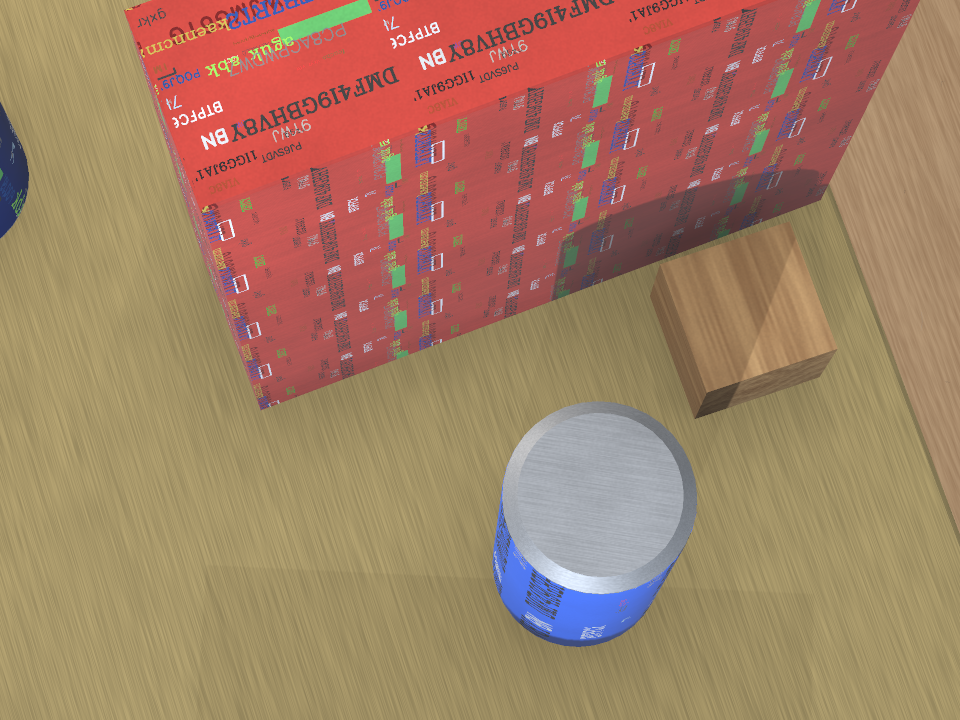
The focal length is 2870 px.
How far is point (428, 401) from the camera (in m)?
0.917
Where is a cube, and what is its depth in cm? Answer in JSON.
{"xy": [742, 320], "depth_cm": 88.1}
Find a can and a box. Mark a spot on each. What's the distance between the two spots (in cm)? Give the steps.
Can: at (591, 522), depth ≈ 77.4 cm
Box: at (483, 151), depth ≈ 72.2 cm
Gap in the image plane ≈ 10.1 cm
Depth gap = 77.4 − 72.2 = 5.2 cm
Total distance = √(gap in the image plane² + depth gap²) = √(10.1² + 5.2²) = 11.4 cm
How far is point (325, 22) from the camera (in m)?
0.689
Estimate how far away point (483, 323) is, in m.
0.917
